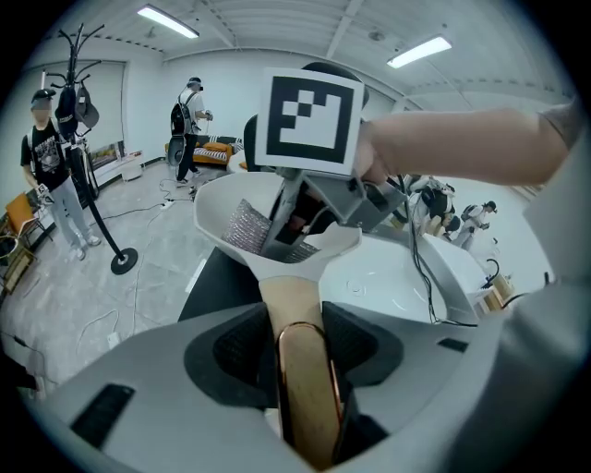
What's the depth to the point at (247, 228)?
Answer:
16.0 centimeters
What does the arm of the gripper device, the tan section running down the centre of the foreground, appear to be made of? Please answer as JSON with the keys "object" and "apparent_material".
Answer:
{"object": "tan central section", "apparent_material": "plastic or metal, uncertain"}
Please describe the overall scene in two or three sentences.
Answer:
The photo is a wide-angle view of a bright indoor room with white walls, a grey floor and long ceiling lights. In the foreground is a grey device with a pale, scoop-like piece, and an arm reaches in from the right near a black and white marker card. Several people wearing caps or headgear stand in the background, and a dark coat stand is on the left.
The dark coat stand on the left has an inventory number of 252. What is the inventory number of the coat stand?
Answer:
Inventory number 252.
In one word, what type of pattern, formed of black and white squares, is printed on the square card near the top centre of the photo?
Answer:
Marker
